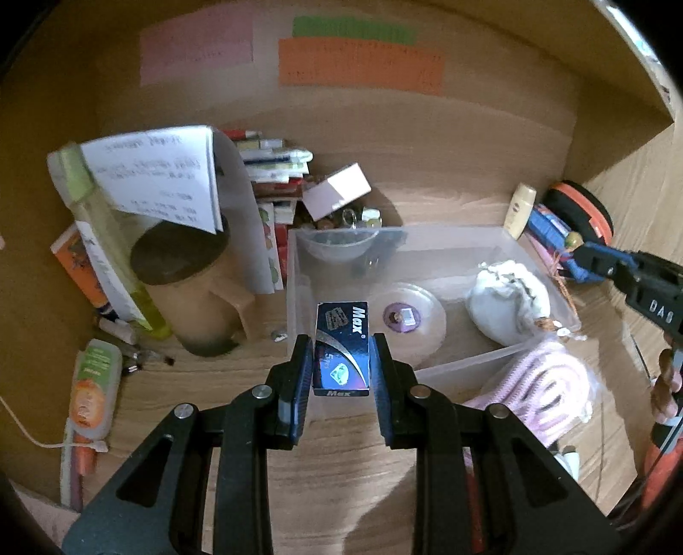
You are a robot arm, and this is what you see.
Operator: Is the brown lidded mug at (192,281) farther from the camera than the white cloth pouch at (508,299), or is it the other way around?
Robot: The white cloth pouch
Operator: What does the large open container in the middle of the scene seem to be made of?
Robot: Clear plastic
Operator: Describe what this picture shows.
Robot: A black two-jawed gripper holds a small box in a wooden compartment cluttered with a mug, papers, bottles, an open bin and a coiled cord.
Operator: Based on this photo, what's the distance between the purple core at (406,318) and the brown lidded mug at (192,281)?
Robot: 15.3 cm
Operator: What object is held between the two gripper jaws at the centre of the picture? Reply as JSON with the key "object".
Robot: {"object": "small dark blue box"}
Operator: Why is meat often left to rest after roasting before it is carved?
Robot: Resting helps the meat keep more of its juices when it is cut.
